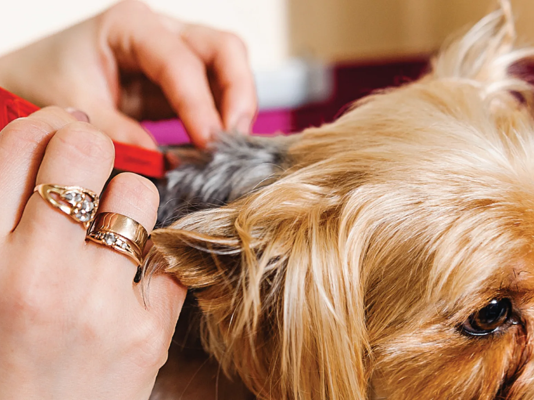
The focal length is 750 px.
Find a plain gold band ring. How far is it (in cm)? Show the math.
Position in the image: (119, 234)
Opposite edges: (93, 221), (144, 246)
Apparent span = sqrt((144 - 93)^2 + (246 - 221)^2) = 57 px
Physical span: about 1.8 cm
Distance from the camera = focal length * physical span / apparent span = 750 * 1.8 / 57 = 23.7 cm
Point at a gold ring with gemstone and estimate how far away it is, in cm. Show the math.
Position in the image: (71, 201)
Opposite edges: (35, 186), (95, 211)
Apparent span = sqrt((95 - 35)^2 + (211 - 186)^2) = 65 px
Physical span: about 2.0 cm
Distance from the camera = focal length * physical span / apparent span = 750 * 2.0 / 65 = 23.1 cm
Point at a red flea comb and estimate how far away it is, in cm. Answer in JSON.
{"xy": [23, 109], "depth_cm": 27.0}
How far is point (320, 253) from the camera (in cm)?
27.9
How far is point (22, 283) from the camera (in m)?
0.222
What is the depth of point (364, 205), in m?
0.285
